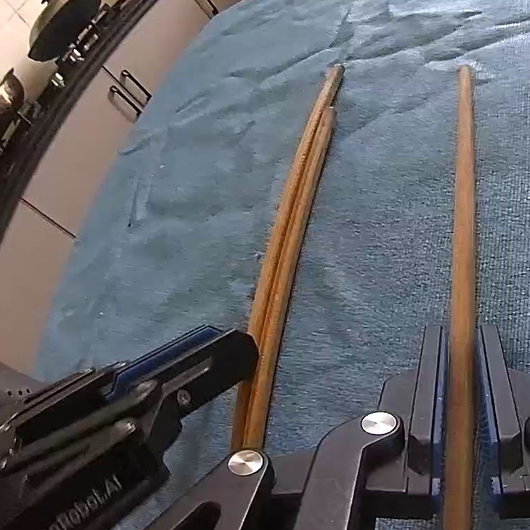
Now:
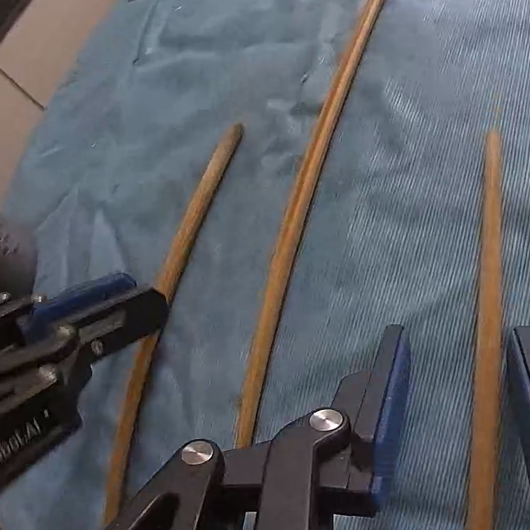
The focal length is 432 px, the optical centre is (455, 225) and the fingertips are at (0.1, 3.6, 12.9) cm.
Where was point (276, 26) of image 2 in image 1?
[235, 191]
